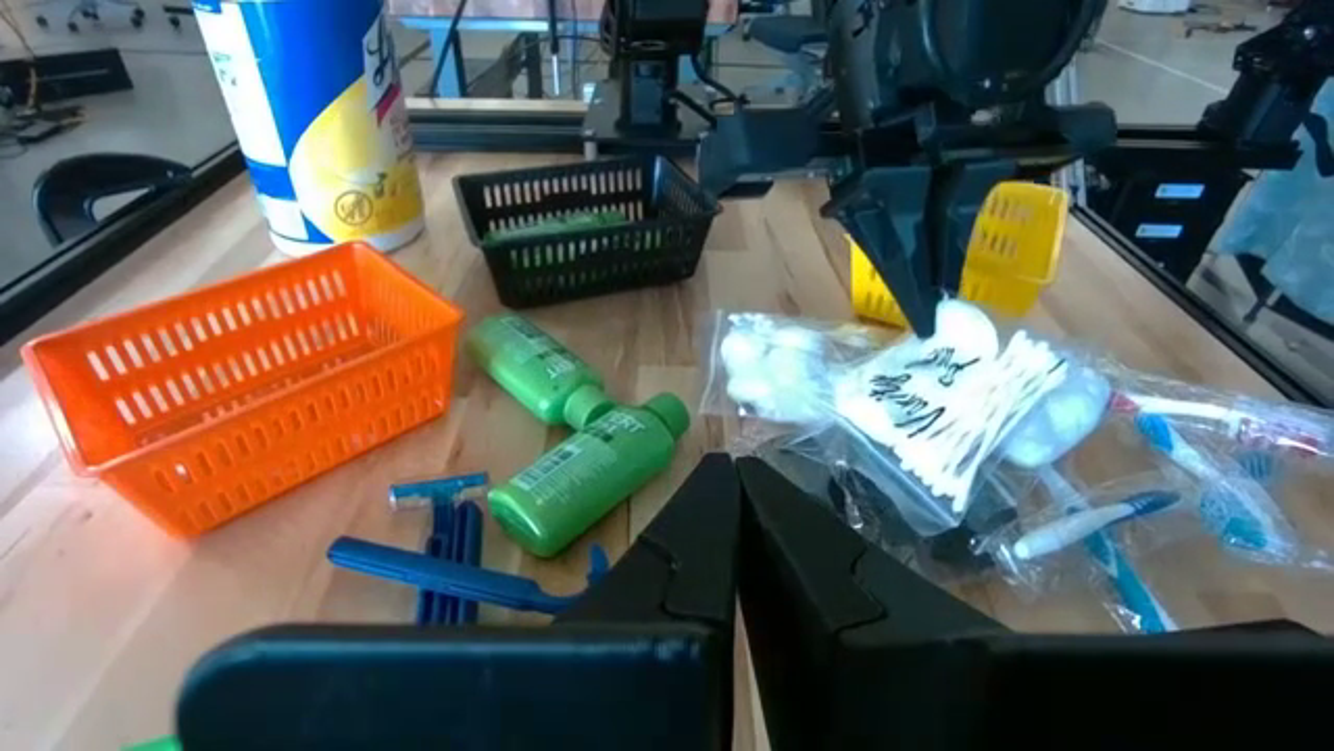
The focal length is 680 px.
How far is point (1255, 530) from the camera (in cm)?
25.5
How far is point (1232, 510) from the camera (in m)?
0.265
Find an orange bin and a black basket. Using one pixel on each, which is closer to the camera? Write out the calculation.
Orange bin: at (219, 393), depth ≈ 34.8 cm
Black basket: at (553, 268), depth ≈ 41.9 cm
Compare the depths: 34.8 < 41.9
Closer: orange bin
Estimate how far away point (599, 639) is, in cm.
3.5
